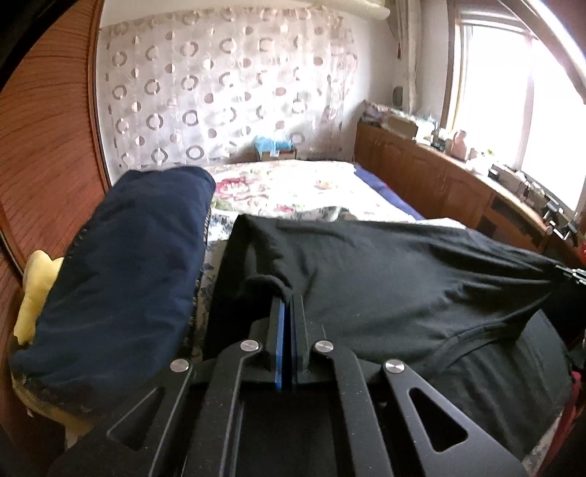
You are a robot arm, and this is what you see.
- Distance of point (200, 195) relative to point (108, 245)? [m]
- Straight line: 0.109 m.
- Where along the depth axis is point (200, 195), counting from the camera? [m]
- That's 0.223 m.
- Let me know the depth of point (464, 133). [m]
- That's 1.075 m.
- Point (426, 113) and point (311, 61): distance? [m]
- They're about 1.064 m apart.
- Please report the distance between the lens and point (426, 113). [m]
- Maybe 1.438 m.
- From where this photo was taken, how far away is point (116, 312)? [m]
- About 0.112 m from the camera.
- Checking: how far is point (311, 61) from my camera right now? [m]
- Roughly 1.398 m.
